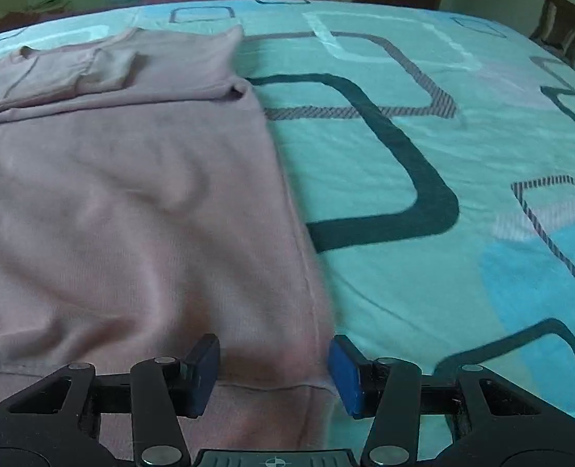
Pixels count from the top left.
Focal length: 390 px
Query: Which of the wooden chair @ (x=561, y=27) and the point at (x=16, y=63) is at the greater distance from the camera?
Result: The wooden chair @ (x=561, y=27).
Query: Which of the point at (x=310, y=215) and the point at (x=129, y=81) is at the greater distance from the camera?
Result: The point at (x=129, y=81).
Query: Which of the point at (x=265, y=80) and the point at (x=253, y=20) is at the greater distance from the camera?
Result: The point at (x=253, y=20).
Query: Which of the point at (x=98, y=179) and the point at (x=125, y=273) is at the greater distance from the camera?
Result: The point at (x=98, y=179).
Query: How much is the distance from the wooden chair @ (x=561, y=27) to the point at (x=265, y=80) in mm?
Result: 2450 mm.
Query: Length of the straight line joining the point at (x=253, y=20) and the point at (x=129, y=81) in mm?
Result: 277 mm.
